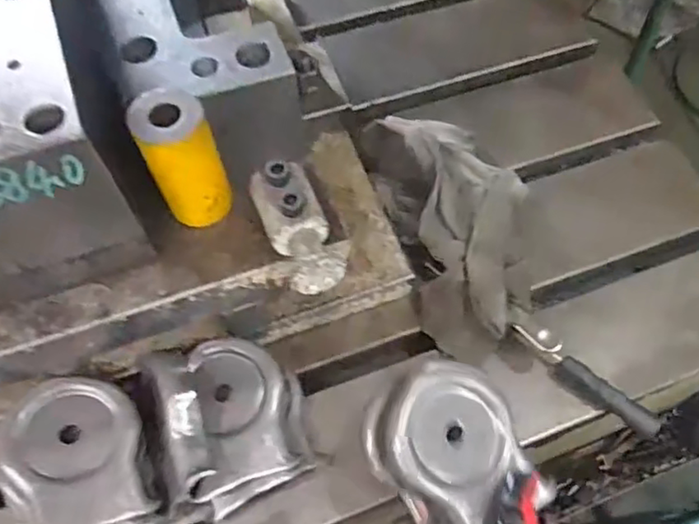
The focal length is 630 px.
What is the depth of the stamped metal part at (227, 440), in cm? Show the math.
Endpoints: (206, 341), (240, 509)
Actual size ≈ 14.0 cm
Size in the image = √((240 - 206)² + (509 - 341)²) = 171 px
Depth = focal length · actual size / size in the image = 630 · 14.0 / 171 = 51.6 cm
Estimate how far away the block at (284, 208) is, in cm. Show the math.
Endpoints: (269, 161), (308, 254)
Actual size ≈ 7.6 cm
Size in the image = √((308 - 269)² + (254 - 161)²) = 101 px
Depth = focal length · actual size / size in the image = 630 · 7.6 / 101 = 47.4 cm
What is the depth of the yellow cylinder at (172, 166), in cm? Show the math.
Endpoints: (151, 89), (217, 223)
Actual size ≈ 11.0 cm
Size in the image = √((217 - 151)² + (223 - 89)²) = 149 px
Depth = focal length · actual size / size in the image = 630 · 11.0 / 149 = 46.5 cm
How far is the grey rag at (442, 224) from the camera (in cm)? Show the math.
Endpoints: (391, 115), (498, 342)
Actual size ≈ 24.5 cm
Size in the image = √((498 - 391)² + (342 - 115)²) = 251 px
Depth = focal length · actual size / size in the image = 630 · 24.5 / 251 = 61.5 cm
